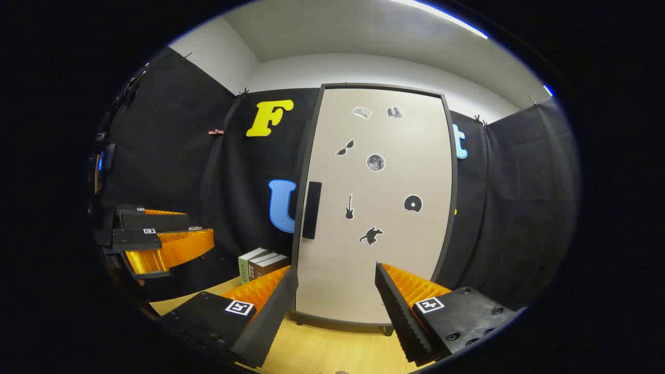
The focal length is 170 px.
**Question:** Could you check which is nearer to the camera, the dark handle located at <311, 210> or the spot at <271, 240>?
**Answer:** The dark handle located at <311, 210>.

**Question:** the closed cabinet door located at <374, 208> vs the spot at <233, 112>, which is further away
**Answer:** The spot at <233, 112>.

**Question:** Is the spot at <391, 73> nearer the camera than the spot at <241, 252>, or is it the reverse?
**Answer:** The spot at <241, 252>.

**Question:** If I'm looking through this camera, how far away is the spot at <417, 182> in cm?
**Answer:** About 35.0 centimeters.

**Question:** Can you tell how far the spot at <345, 133> is from the camera in cm?
**Answer:** About 39.8 centimeters.

**Question:** how far away is the spot at <309, 314> from the camera in this shot
(in cm)
**Answer:** About 36.8 centimeters.

